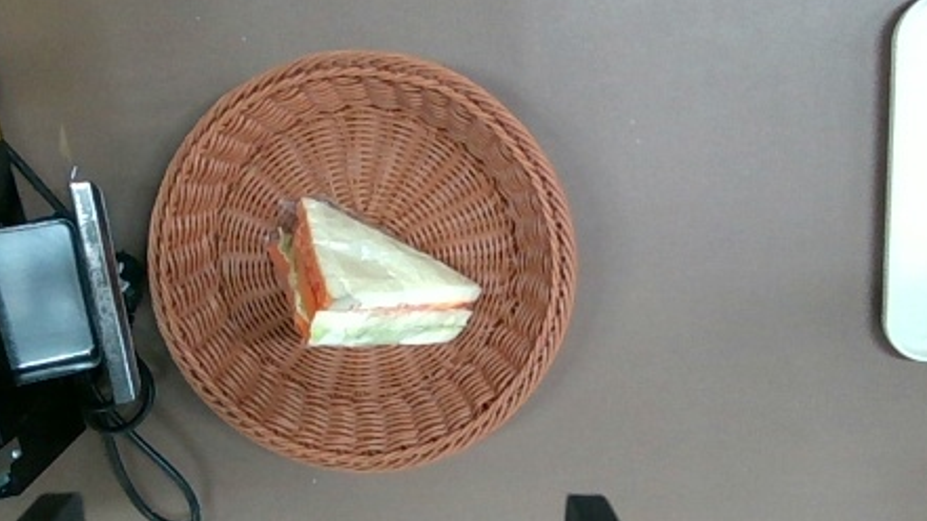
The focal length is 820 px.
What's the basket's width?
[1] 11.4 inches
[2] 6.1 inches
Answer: 1
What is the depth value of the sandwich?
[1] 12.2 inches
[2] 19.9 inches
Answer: 2
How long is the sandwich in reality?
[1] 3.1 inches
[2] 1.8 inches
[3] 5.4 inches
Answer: 3
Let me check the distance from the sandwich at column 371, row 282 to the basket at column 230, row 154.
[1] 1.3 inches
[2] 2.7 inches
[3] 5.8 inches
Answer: 3
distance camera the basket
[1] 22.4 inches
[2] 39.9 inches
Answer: 1
